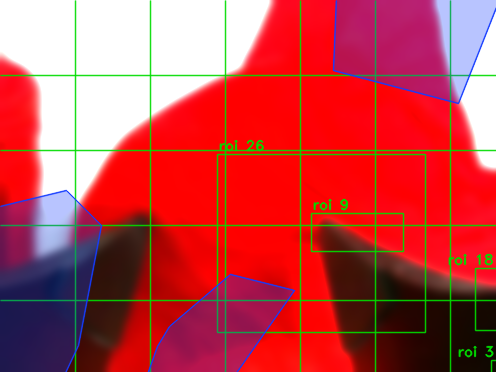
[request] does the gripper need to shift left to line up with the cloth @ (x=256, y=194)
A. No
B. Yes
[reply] A
